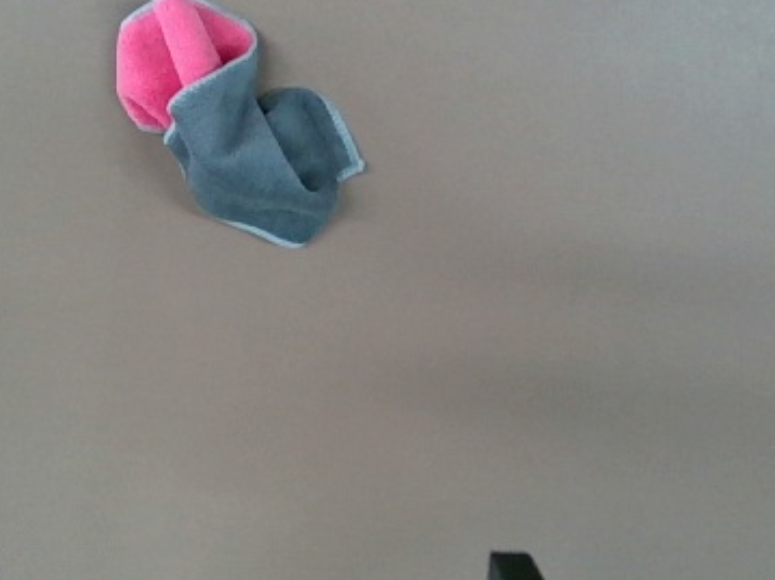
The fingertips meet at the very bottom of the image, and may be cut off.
Query: Tell me whether the jaws would still fall short of the grey hem @ (x=264, y=227) once pushed 20 centimeters along their axis. Reply YES or NO.
Result: YES.
Query: If the jaws kept going straight ahead, would they pass within 2 centimeters of the grey hem @ (x=264, y=227)? Reply YES or NO.
Result: NO.
